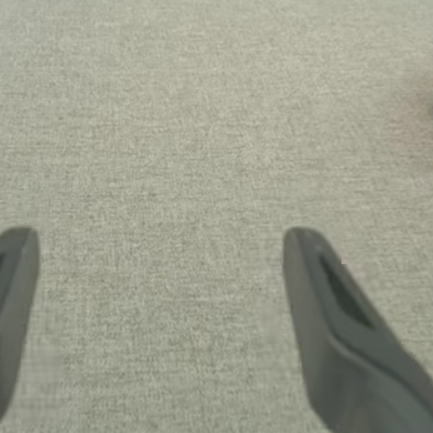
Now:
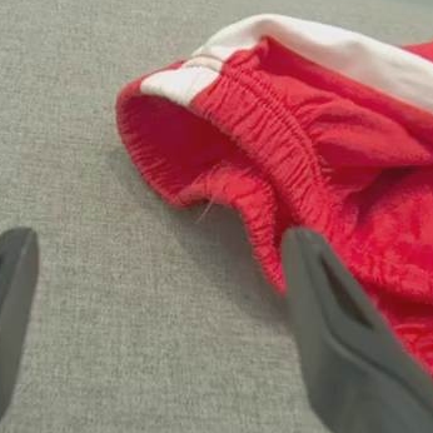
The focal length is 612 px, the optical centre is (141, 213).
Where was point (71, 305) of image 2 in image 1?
[41, 288]
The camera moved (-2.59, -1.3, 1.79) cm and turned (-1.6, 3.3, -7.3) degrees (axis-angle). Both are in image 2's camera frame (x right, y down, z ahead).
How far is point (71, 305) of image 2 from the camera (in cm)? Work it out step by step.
Match in image 1: (41, 288)
Lens distortion: small
Without the rotation = (41, 288) rotated by (1.6, -3.3, 7.3) degrees = (-3, 256)
Disparity in x = -3 - 71 = -74 px
Pixels from centre = -3 - 141 = -144 px
Depth = (focal length * move right - pixels from centre * move ahead) / disparity = (612 * (-2.59) - (-144) * 1.79) / (-74) = (-1585.08 - (-257.76)) / (-74) = -1327.32 / (-74) = 17.9 cm
